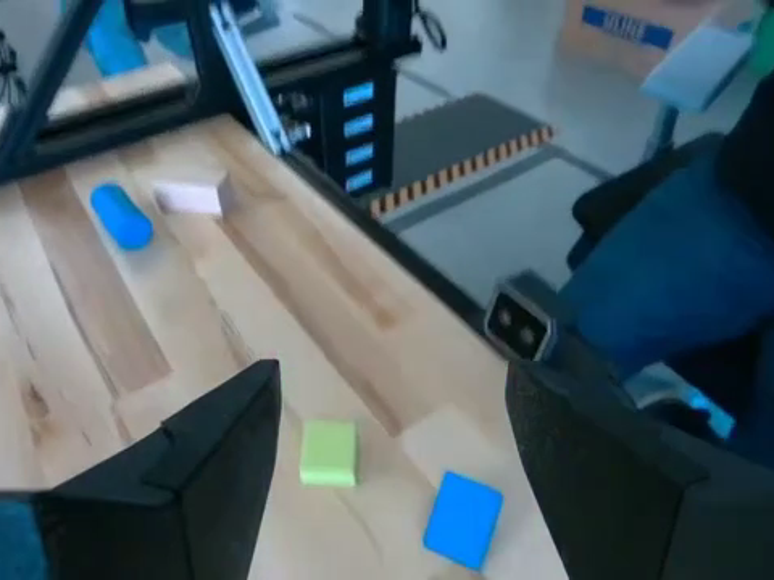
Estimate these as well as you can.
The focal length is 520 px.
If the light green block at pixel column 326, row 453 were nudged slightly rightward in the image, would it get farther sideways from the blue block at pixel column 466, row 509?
no
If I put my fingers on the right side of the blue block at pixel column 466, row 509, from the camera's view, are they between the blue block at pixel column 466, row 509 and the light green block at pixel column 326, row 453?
no
